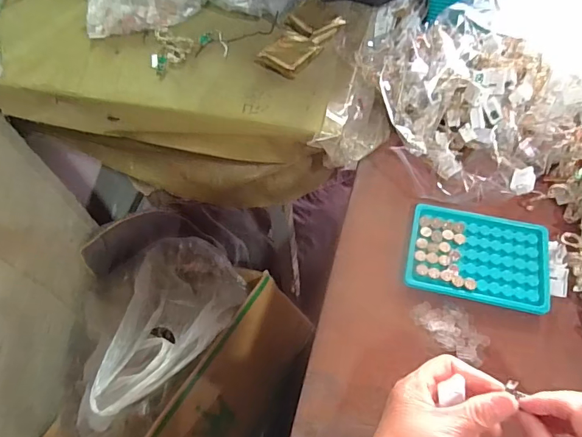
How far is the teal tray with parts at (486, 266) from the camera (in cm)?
43.8
